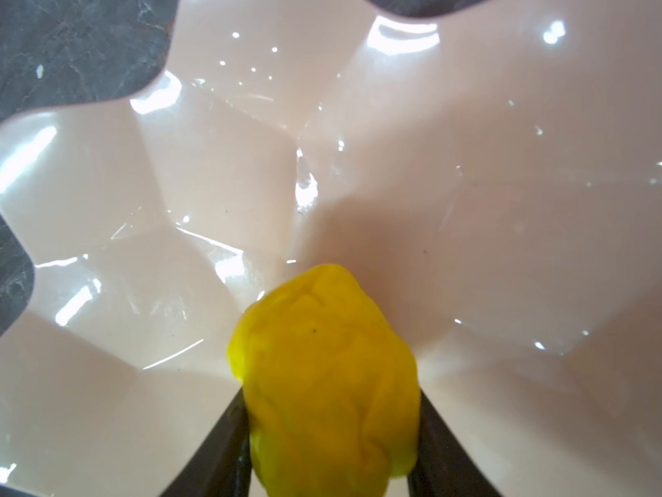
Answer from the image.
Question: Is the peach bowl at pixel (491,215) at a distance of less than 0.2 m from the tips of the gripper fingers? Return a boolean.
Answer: True

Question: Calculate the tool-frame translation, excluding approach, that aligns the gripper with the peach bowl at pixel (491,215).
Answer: 0.060 m right; 0.051 m up

